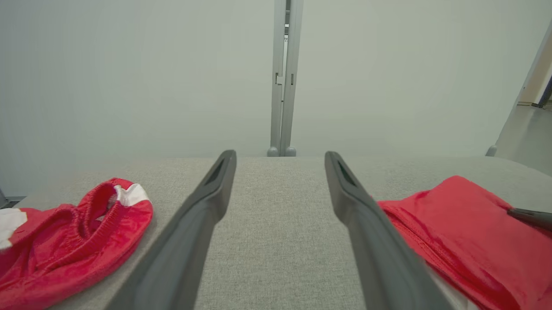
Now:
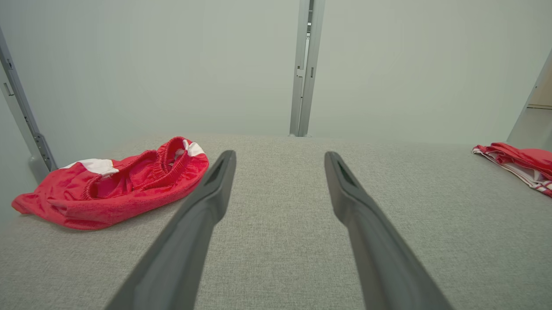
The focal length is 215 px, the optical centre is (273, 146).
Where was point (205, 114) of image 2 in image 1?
[172, 128]
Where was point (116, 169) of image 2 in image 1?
[9, 242]
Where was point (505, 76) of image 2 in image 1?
[494, 78]
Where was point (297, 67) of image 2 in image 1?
[275, 74]
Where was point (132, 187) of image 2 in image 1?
[36, 266]
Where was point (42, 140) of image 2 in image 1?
out of view
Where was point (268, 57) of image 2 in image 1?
[242, 63]
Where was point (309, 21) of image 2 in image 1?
[287, 23]
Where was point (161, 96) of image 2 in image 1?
[119, 110]
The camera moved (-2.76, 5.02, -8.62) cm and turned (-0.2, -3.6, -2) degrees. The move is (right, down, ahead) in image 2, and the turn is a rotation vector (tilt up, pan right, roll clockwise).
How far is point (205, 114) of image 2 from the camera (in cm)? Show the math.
Match in image 1: (172, 128)
Lens distortion: small
With the camera's turn undone = (172, 128) rotated by (0.2, 3.6, 2) degrees = (189, 125)
Parallax in x = 189 - 205 = -16 px
Pixels from centre = 189 - 273 = -84 px
Depth = (focal length * move right - pixels from centre * move ahead) / parallax = (215 * (-2.76) - (-84) * (-8.62)) / (-16) = (-593.4 - 724.08) / (-16) = -1317.48 / (-16) = 82.3 cm
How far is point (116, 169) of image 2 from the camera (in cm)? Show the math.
Match in image 1: (9, 242)
Lens distortion: too large to triangulate
Depth: about 28.5 cm
